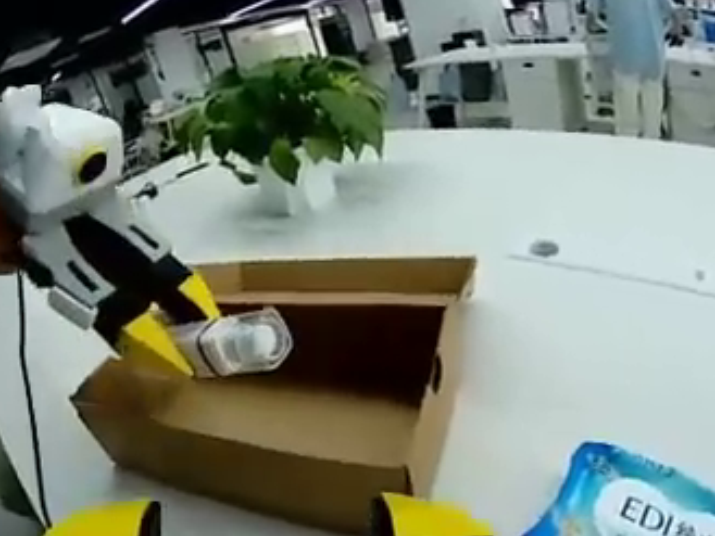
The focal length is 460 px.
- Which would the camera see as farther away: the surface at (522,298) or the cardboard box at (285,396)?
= surface at (522,298)
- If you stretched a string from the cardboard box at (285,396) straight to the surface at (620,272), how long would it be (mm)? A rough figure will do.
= 402
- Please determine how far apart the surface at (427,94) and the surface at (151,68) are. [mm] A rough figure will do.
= 3654
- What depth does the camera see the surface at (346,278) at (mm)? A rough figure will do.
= 534
